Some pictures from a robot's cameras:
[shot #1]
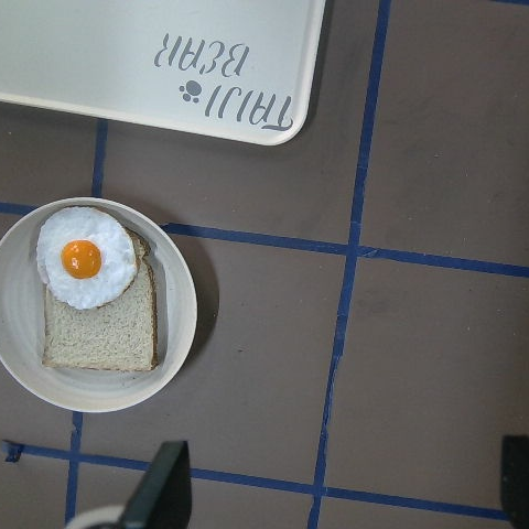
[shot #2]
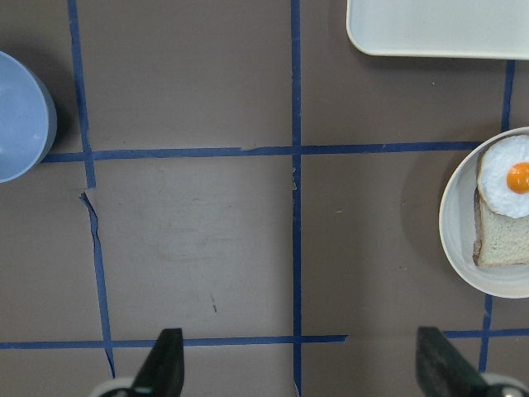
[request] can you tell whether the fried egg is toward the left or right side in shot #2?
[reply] Right.
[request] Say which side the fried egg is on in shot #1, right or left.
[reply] Left.
